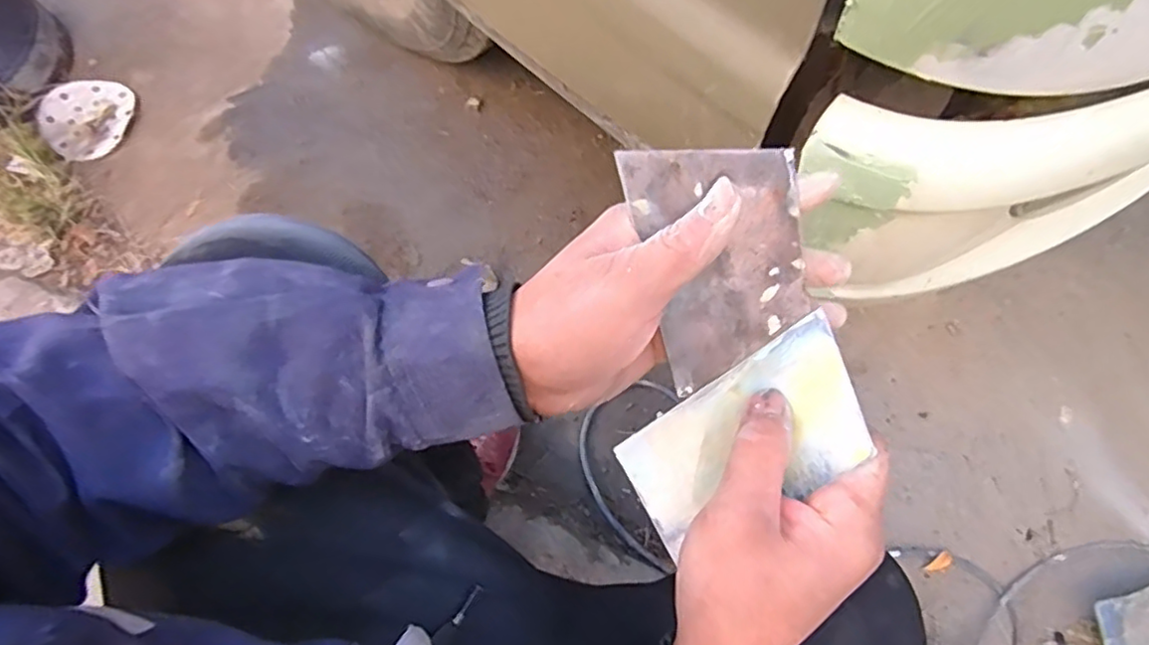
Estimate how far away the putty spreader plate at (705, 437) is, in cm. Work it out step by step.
Endpoints: (639, 500), (851, 380)
Actual size ≈ 12.3 cm
Size in pixels = sqrt((851 - 639)^2 + (500 - 380)^2) = 244 px
Focal length ≈ 640 px
Depth = focal length * actual size / size in pixels = 640 * 12.3 / 244 = 32.3 cm
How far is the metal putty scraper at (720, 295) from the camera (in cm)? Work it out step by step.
Endpoints: (617, 150), (682, 398)
Actual size ≈ 12.1 cm
Size in pixels = sqrt((682 - 617)^2 + (398 - 150)^2) = 256 px
Depth = focal length * actual size / size in pixels = 640 * 12.1 / 256 = 30.2 cm
